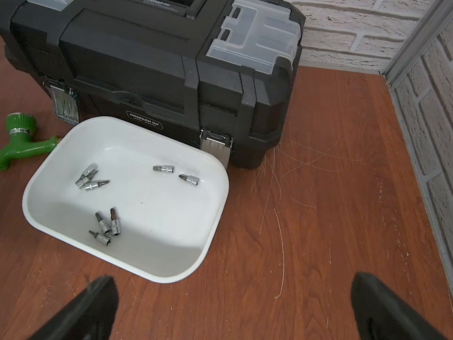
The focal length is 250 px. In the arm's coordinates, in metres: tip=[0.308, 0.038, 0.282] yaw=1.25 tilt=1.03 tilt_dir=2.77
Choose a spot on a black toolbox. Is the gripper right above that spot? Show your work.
Black toolbox: pixel (142, 43)
Spot straight below the gripper: (218, 309)
Gap right in the image ≈ -0.104 m
Gap up in the image ≈ 0.248 m
Image right, in the arm's axes = (cos(yaw), sin(yaw)) = (cos(1.25), sin(1.25)) = (0.315, 0.949)
Image up, in the arm's axes = (-sin(yaw), cos(yaw)) = (-0.949, 0.315)
Move = gap right × image right + gap up × image up = -0.104 × (0.315, 0.949) + 0.248 × (-0.949, 0.315) = (-0.268, -0.021) m
New position = tip + move = (0.308, 0.038) + (-0.268, -0.021) = (0.040, 0.017) m
Distance to move = √((-0.268)² + (-0.021)²) = 0.269 m
Lined up (within 0.02 m)? 0.269 ≥ 0.02, so no
